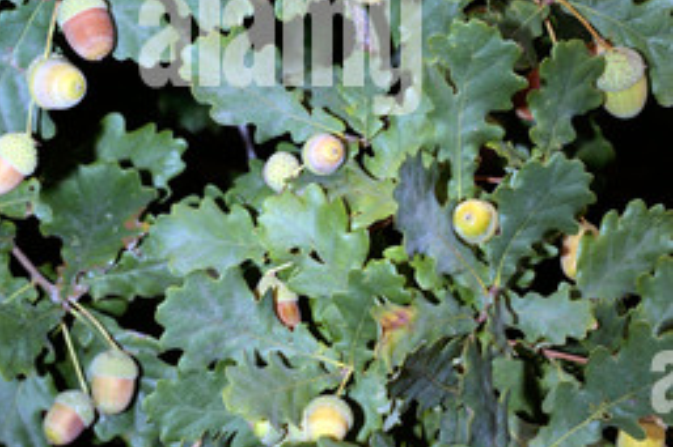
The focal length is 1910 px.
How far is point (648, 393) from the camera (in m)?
0.587
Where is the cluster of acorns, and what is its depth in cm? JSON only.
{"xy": [51, 87], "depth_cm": 60.1}
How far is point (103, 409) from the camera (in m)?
0.672
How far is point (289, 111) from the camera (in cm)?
64.0
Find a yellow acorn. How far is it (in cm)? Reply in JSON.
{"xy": [624, 82], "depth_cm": 61.3}
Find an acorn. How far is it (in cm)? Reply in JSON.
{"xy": [87, 24], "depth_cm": 61.2}
